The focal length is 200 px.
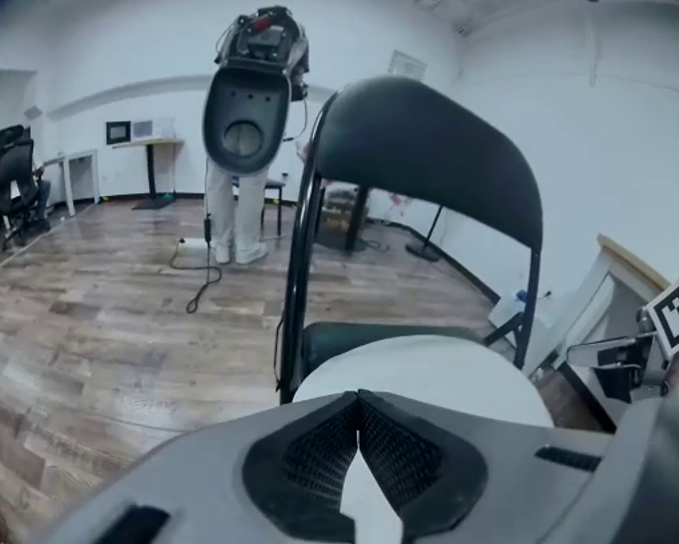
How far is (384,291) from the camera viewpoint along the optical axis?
47.89 inches

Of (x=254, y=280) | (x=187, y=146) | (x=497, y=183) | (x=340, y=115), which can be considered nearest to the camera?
(x=340, y=115)

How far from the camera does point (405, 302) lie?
1161 mm

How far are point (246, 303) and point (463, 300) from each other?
1446 millimetres

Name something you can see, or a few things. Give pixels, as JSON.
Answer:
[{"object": "cushion", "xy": [437, 371]}]

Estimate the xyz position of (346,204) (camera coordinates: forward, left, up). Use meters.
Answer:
(2.304, -0.082, 0.784)

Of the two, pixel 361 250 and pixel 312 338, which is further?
pixel 361 250

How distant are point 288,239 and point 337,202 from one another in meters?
0.982

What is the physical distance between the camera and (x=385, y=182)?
224 mm

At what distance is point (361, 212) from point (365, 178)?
1.423m

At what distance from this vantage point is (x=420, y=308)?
3.715ft

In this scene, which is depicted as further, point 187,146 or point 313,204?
point 187,146

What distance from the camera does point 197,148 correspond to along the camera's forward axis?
1.928 meters

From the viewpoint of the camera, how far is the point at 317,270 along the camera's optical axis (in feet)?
4.161

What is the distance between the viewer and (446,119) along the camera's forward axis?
0.732ft

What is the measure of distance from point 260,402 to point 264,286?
61.1cm

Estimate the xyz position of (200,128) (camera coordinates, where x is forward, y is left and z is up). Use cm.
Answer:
(182.3, 157.9, 166.0)

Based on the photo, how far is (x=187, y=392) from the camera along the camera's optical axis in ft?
1.530
